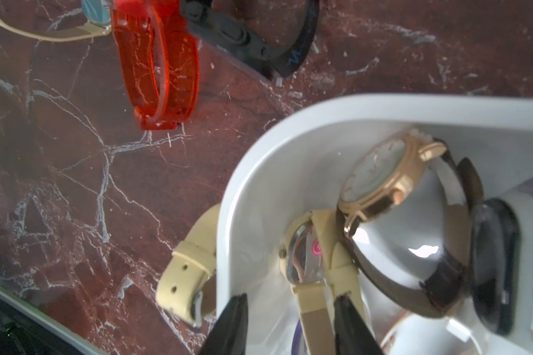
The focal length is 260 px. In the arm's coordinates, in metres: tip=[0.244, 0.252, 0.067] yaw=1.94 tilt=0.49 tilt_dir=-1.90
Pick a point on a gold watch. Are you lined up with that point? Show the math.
Gold watch: pixel (386, 176)
Going straight down, the gripper lands at: (318, 256)
Error right in the image ≈ 0.030 m
Error up in the image ≈ 0.044 m
Image right, in the arm's axes = (cos(yaw), sin(yaw)) = (cos(1.94), sin(1.94)) = (-0.361, 0.933)
Image up, in the arm's axes = (-sin(yaw), cos(yaw)) = (-0.933, -0.361)
Move = error right × image right + error up × image up = 0.030 × (-0.361, 0.933) + 0.044 × (-0.933, -0.361) = (-0.052, 0.012) m
Goal = tip + move = (0.244, 0.252) + (-0.052, 0.012) = (0.192, 0.264) m
Length of the move = √((-0.052)² + 0.012²) = 0.053 m
Lined up (within 0.02 m)? 0.053 ≥ 0.02, so no
